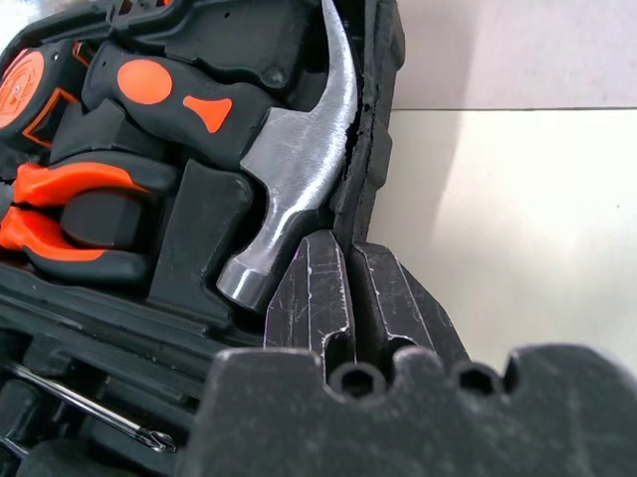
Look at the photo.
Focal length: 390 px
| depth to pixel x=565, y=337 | 4 in |
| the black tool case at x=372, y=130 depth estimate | 4 in |
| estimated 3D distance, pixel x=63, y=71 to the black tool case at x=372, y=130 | 7 in |
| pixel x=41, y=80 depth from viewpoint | 7 in |
